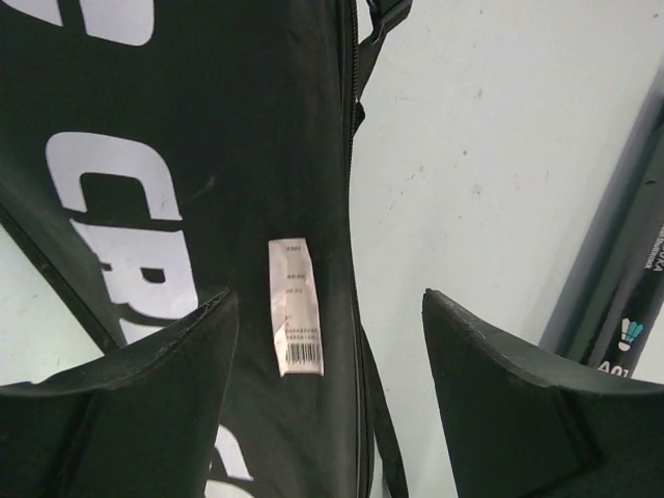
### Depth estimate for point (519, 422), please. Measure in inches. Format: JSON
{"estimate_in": 2.9}

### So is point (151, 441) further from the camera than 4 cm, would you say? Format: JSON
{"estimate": true}

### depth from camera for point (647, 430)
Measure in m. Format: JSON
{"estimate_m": 0.048}

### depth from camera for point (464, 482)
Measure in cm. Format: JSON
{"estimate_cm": 10.5}

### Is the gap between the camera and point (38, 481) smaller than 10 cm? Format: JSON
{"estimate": true}

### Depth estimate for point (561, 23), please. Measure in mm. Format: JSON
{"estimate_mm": 368}

